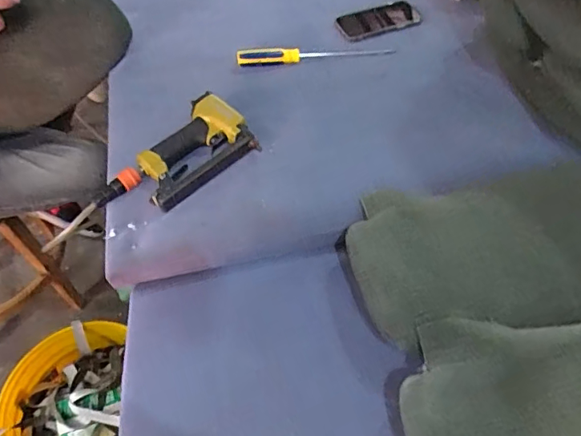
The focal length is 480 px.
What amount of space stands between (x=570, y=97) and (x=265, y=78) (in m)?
0.483

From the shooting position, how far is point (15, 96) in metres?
0.909

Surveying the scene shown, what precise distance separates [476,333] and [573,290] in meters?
0.154

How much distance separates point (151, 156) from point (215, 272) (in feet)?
0.664

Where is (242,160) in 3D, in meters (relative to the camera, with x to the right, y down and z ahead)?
(-0.074, -0.088, 0.741)

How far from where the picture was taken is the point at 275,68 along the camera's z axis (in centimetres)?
85.9

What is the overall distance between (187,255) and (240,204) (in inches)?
4.20

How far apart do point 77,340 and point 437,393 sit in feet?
2.772

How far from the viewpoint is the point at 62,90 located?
3.027 feet

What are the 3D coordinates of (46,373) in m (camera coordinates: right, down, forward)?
(-0.537, 0.341, 1.059)

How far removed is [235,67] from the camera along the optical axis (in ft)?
2.790

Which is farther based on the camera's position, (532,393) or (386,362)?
(386,362)

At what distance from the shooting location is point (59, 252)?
4.375ft

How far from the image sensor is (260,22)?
0.996 m

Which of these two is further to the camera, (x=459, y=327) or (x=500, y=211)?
(x=500, y=211)

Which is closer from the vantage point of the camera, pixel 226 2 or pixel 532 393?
pixel 532 393

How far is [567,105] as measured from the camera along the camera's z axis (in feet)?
2.387

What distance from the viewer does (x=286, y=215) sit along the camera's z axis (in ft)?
2.303

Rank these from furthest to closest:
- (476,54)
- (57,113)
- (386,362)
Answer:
(57,113) → (476,54) → (386,362)

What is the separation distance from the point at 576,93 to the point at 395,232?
36.1 centimetres

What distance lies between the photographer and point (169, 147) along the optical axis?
76.0 cm

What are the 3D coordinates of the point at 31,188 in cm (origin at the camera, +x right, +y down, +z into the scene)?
(-50.1, -5.7, 93.4)

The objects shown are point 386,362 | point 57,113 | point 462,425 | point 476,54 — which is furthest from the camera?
point 57,113
